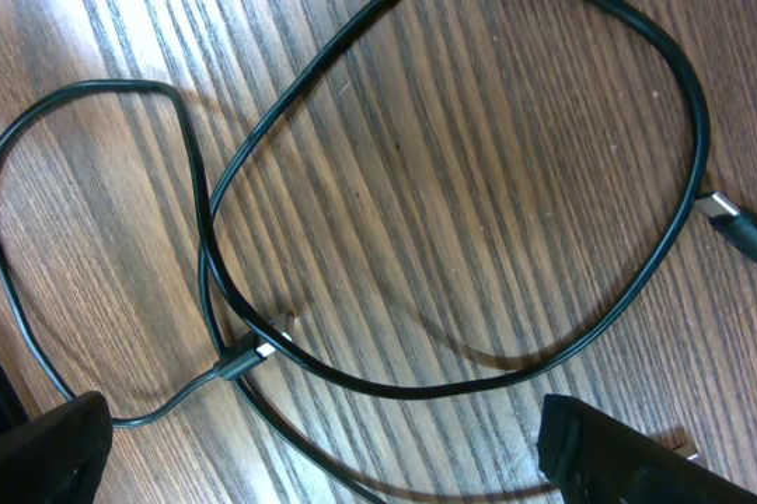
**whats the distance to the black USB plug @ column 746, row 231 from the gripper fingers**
4.4 inches.

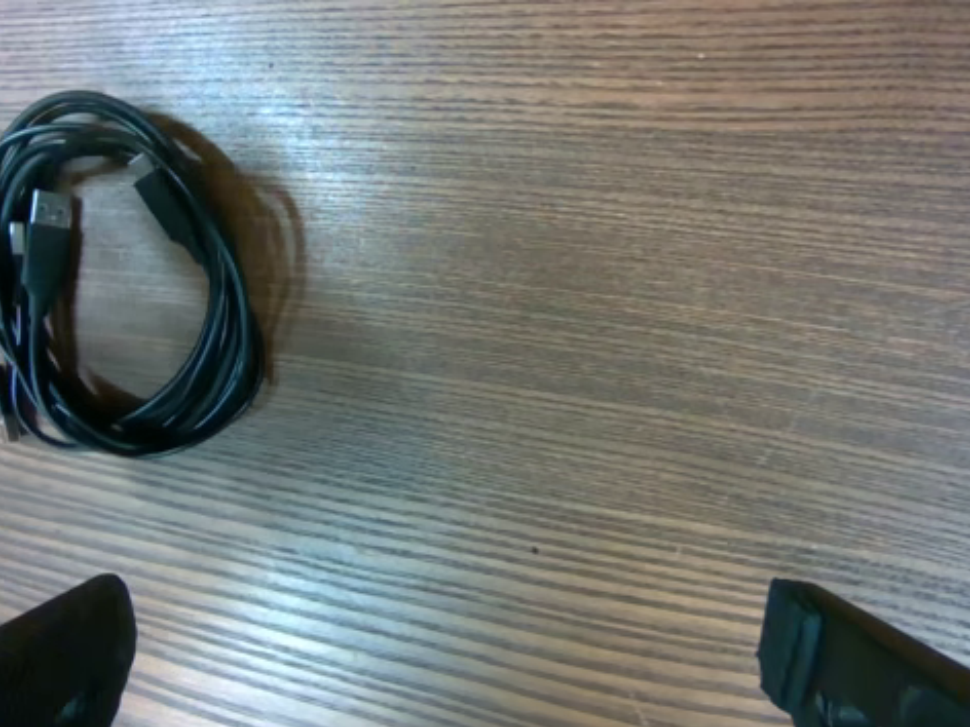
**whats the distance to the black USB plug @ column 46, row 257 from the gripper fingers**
9.6 inches.

